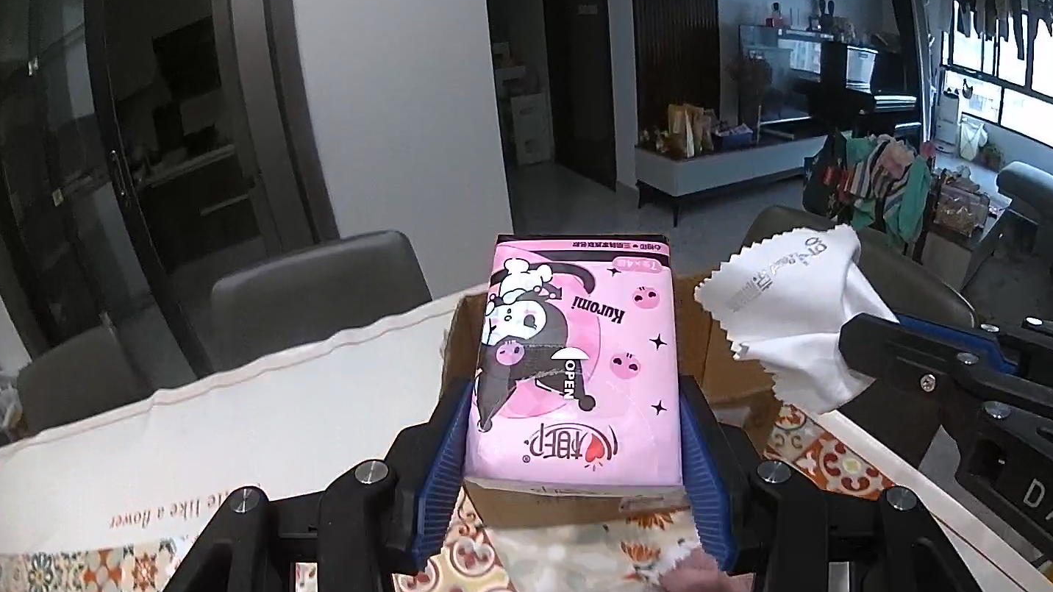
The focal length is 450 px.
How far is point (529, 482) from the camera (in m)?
0.092
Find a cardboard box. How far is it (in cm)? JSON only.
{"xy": [496, 506], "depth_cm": 30.9}
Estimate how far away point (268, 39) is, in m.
0.976
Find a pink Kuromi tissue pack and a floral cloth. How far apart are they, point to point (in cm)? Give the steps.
Pink Kuromi tissue pack: pixel (574, 409), depth ≈ 9.9 cm
Floral cloth: pixel (541, 573), depth ≈ 29.9 cm
Offset across the image ≈ 20.7 cm
Depth offset = 29.9 - 9.9 = 20.0 cm
Distance = sqrt(offset across the image^2 + depth offset^2) = sqrt(20.7^2 + 20.0^2) = 28.8 cm
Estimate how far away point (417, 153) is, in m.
1.305
